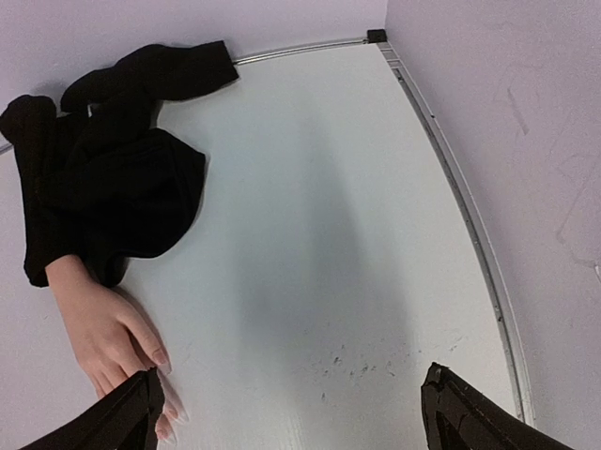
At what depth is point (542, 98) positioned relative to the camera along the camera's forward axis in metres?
0.195

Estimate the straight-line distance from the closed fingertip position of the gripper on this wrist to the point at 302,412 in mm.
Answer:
182

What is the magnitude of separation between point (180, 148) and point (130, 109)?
10.5cm

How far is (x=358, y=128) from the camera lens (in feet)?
1.165

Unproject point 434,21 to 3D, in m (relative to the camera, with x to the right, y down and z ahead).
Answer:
(0.175, -0.256, 0.321)

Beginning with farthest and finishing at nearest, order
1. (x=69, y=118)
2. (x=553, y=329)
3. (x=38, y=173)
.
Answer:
(x=69, y=118) → (x=38, y=173) → (x=553, y=329)

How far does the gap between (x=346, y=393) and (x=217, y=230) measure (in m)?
0.197

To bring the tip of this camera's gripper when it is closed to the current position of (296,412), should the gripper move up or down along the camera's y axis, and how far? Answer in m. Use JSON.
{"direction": "down", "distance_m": 0.106}

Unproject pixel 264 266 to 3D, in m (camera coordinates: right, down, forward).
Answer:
(-0.027, 0.038, 0.300)

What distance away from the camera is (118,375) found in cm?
24.4

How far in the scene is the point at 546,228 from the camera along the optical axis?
22.0 centimetres

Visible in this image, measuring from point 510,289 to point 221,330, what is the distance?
27.6 cm

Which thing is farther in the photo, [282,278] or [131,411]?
[282,278]

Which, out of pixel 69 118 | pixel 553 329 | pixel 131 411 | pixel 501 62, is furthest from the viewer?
pixel 69 118

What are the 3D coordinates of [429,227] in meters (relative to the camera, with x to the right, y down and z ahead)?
(0.133, 0.001, 0.297)

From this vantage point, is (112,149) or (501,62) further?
(112,149)

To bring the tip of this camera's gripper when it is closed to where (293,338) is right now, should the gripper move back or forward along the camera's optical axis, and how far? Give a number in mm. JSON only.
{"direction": "forward", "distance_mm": 175}

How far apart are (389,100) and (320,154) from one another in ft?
0.395

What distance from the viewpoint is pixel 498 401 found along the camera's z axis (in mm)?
221

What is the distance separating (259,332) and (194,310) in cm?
6.6

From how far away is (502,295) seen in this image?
260 mm

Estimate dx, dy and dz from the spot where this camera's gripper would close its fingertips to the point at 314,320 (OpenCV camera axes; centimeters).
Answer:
(1.6, 3.1, 18.0)

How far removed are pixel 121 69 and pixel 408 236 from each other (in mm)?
419

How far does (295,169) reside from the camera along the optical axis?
1.117 ft

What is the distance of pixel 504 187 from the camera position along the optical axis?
271mm

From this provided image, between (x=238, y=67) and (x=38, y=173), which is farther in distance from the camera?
(x=238, y=67)

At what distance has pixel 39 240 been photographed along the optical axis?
29.0 centimetres
